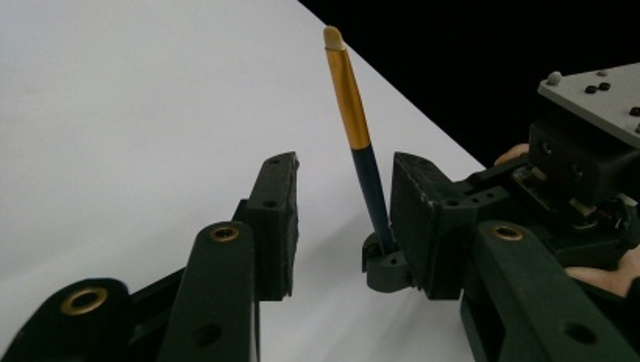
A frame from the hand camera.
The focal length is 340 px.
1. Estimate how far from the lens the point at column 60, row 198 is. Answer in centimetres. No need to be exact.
around 18 cm
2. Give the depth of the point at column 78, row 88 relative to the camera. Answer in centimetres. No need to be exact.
around 23 cm
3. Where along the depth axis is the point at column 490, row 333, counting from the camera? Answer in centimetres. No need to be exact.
around 7 cm
